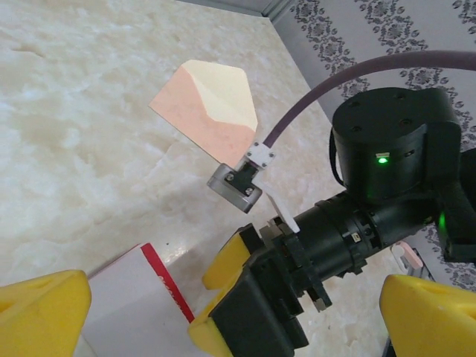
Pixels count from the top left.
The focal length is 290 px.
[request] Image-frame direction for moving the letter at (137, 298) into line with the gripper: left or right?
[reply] right
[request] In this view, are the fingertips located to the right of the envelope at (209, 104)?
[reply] yes
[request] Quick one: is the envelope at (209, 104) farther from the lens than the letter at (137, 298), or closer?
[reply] farther
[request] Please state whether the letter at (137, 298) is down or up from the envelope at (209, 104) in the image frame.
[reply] down
